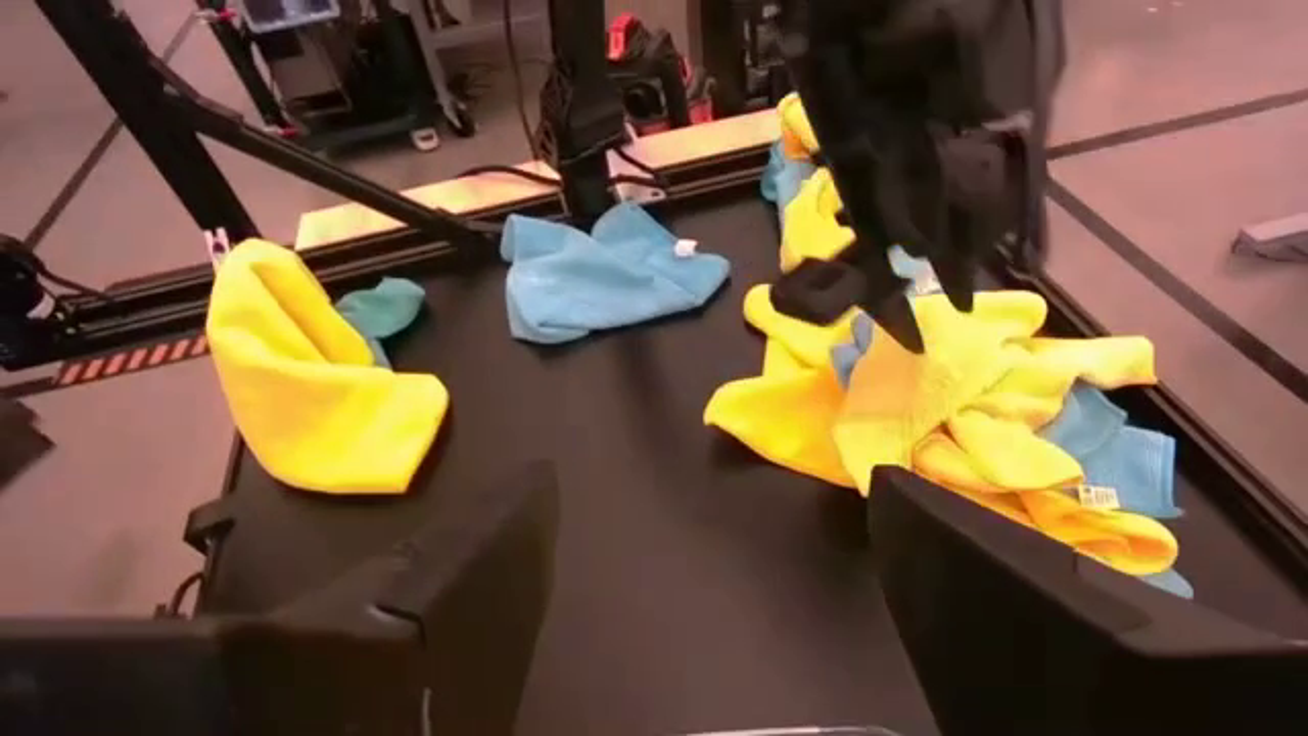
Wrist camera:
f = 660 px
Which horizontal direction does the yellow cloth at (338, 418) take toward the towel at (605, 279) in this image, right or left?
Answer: Right
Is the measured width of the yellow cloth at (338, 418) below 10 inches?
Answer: Yes
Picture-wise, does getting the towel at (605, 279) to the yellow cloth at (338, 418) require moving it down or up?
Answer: Down
